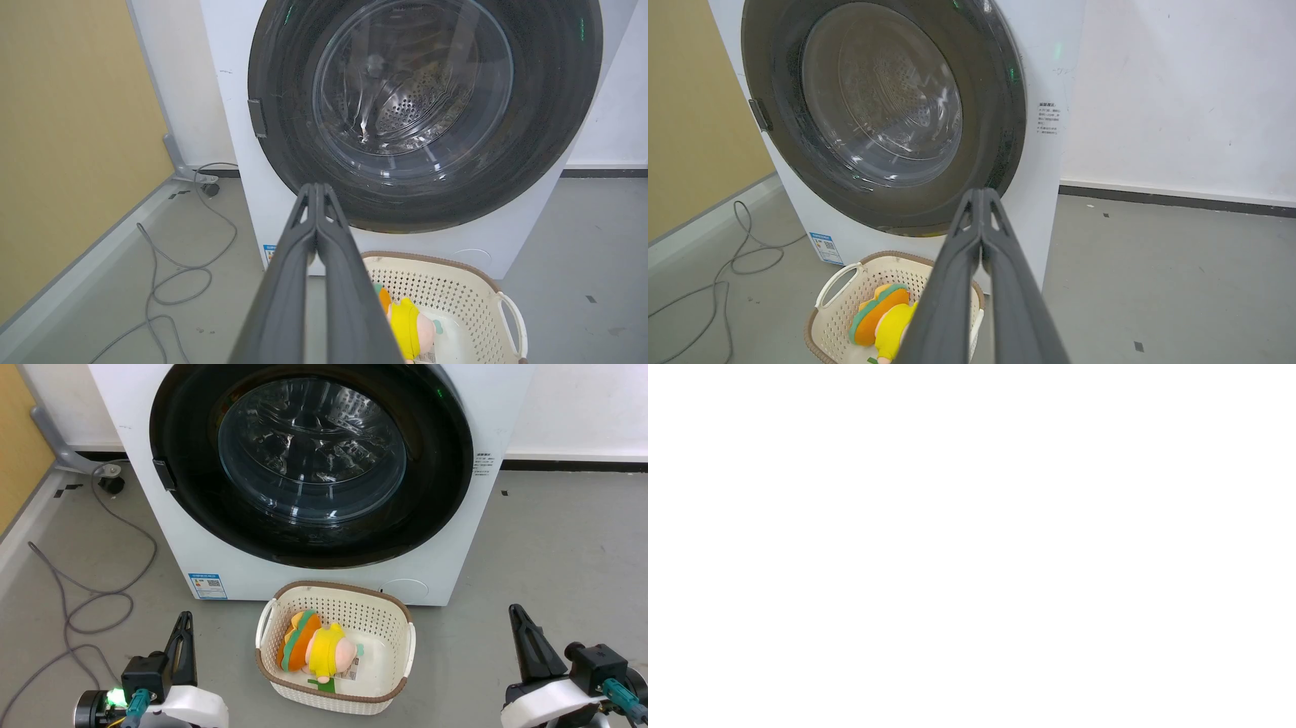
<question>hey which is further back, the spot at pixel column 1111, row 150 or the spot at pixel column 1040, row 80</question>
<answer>spot at pixel column 1111, row 150</answer>
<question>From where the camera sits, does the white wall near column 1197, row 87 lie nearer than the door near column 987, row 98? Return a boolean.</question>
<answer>False</answer>
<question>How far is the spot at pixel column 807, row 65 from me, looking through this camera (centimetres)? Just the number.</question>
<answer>45</answer>
